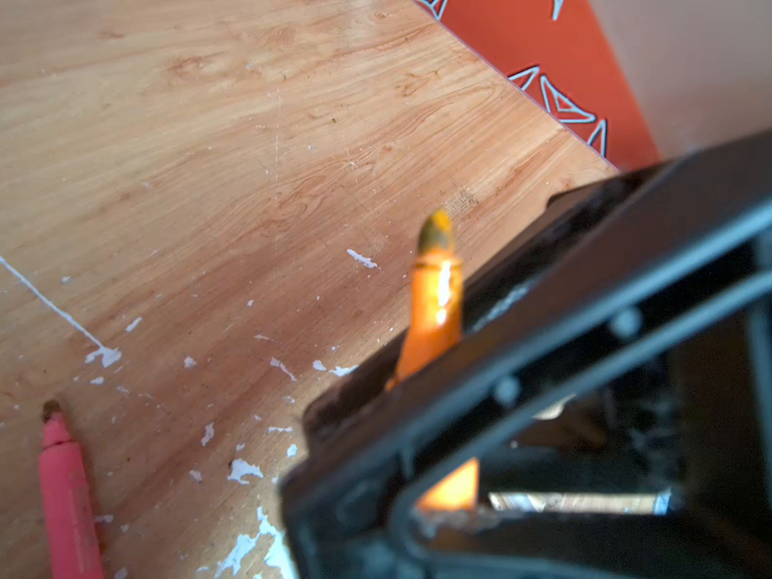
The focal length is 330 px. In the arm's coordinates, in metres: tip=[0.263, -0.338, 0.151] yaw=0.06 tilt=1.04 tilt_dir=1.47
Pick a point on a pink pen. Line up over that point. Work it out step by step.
Pink pen: pixel (65, 489)
Going straight down, the gripper lands at: (355, 480)
Offset right in the picture: about -0.143 m
Offset up in the picture: about -0.003 m
Picture right, in the arm's axes = (cos(yaw), sin(yaw)) = (cos(0.06), sin(0.06)) = (0.998, 0.060)
Picture up, in the arm's axes = (-sin(yaw), cos(yaw)) = (-0.060, 0.998)
Move = offset right * picture right + offset up * picture up = -0.143 * (0.998, 0.060) + (-0.003) * (-0.060, 0.998) = (-0.143, -0.012) m
Goal = tip + move = (0.263, -0.338) + (-0.143, -0.012) = (0.120, -0.350) m
Length of the move = sqrt((-0.143)^2 + (-0.012)^2) = 0.144 m
Already lined up (within 0.02 m)? 0.144 >= 0.02, so no
